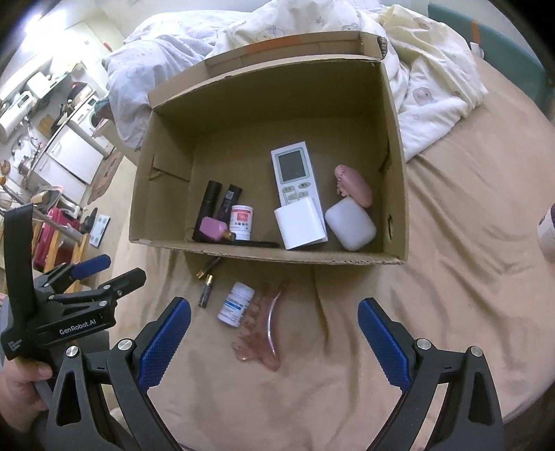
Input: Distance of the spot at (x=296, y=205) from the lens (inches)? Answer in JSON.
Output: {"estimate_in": 8}
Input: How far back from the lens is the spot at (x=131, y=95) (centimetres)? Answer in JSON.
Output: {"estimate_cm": 34}
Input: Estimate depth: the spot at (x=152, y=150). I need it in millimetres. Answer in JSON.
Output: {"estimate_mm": 228}
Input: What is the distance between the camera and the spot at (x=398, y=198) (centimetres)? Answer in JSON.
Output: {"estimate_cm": 14}
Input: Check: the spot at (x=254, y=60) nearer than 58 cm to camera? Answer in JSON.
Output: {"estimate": true}
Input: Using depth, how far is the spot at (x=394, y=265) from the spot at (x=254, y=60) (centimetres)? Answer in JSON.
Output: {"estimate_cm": 39}
